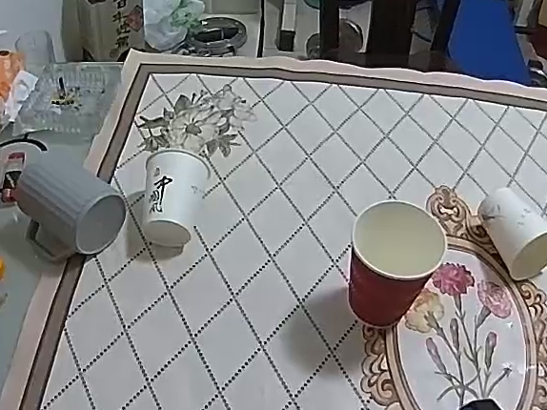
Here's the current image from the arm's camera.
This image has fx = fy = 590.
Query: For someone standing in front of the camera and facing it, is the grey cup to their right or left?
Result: right
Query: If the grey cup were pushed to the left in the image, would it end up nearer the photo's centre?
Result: no
